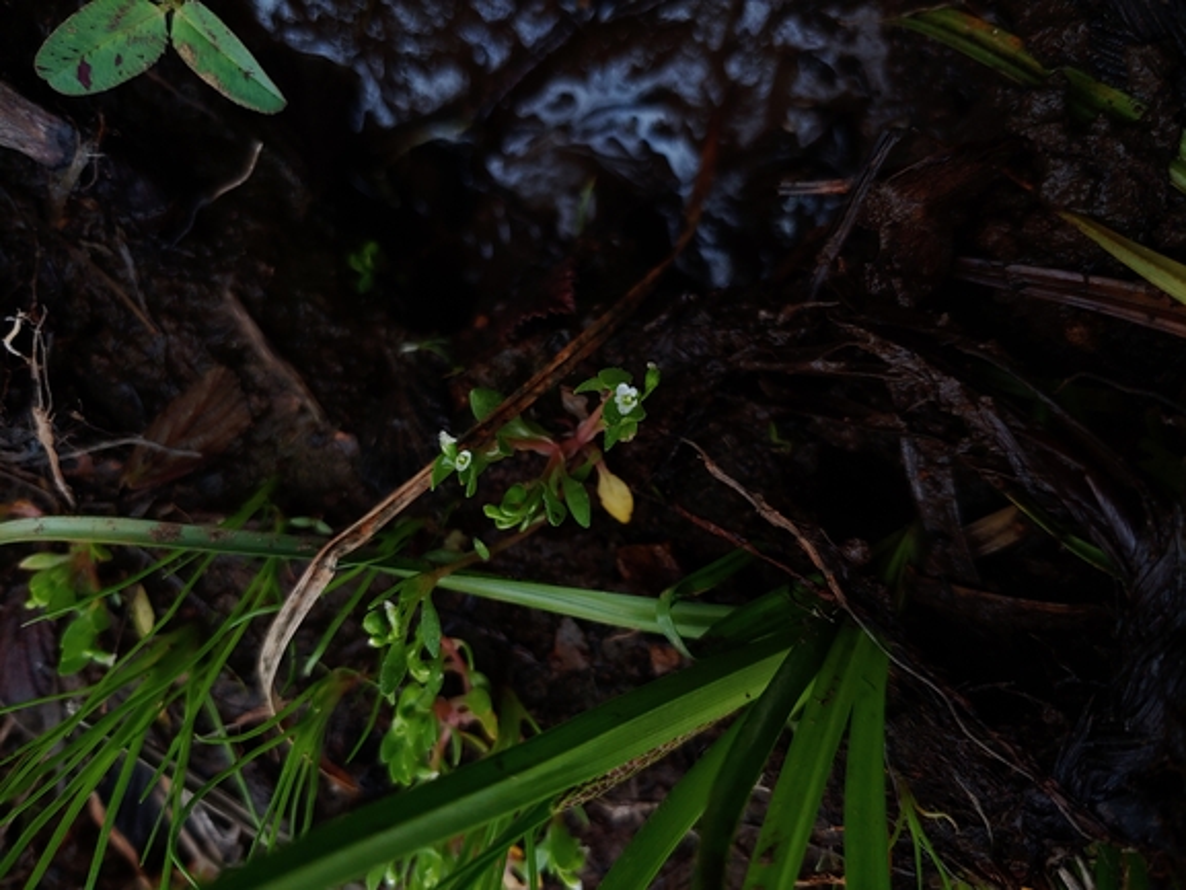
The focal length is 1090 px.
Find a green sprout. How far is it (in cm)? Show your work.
Pixel: (558, 453)
Edges: (434, 486), (646, 414)
Span in the image = √((646 − 434)² + (486 − 414)²) = 224 px
Actual span ≈ 5.0 cm
Distance from the camera = focal length × actual span ÷ span in the image = 1090 × 5.0 ÷ 224 = 24.3 cm
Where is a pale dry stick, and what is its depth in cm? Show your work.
Pixel: (471, 442)
Edges: (257, 673), (714, 122)
Span in the image = √((714 − 257)² + (673 − 122)²) = 716 px
Actual span ≈ 16.3 cm
Distance from the camera = focal length × actual span ÷ span in the image = 1090 × 16.3 ÷ 716 = 24.8 cm
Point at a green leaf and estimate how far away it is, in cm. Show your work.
Pixel: (979, 42)
Edges: (903, 17), (1049, 75)
Span in the image = √((1049 − 903)² + (75 − 17)²) = 157 px
Actual span ≈ 3.4 cm
Distance from the camera = focal length × actual span ÷ span in the image = 1090 × 3.4 ÷ 157 = 23.6 cm
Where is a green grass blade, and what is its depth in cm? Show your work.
Pixel: (755, 753)
Edges: (693, 886), (819, 621)
Span in the image = √((819 − 693)² + (886 − 621)²) = 293 px
Actual span ≈ 5.4 cm
Distance from the camera = focal length × actual span ÷ span in the image = 1090 × 5.4 ÷ 293 = 20.1 cm
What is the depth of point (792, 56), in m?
0.258
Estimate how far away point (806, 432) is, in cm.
25.1
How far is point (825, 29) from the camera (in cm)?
25.2
